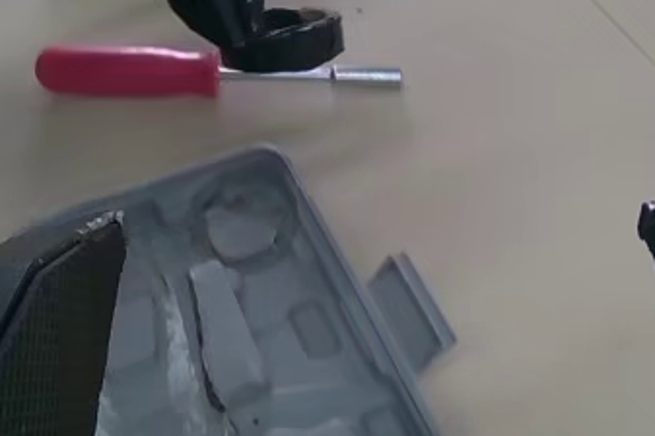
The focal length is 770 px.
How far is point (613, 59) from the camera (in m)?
0.38
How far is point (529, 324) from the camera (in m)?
0.29
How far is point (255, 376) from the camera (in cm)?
26.6
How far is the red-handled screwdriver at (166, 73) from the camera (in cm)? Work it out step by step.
True size ≈ 17.0 cm
Edge pixels: (35, 67), (398, 85)
Size in pixels = √((398 - 35)² + (85 - 67)²) = 363 px
Depth = focal length · true size / size in pixels = 770 · 17.0 / 363 = 36.1 cm
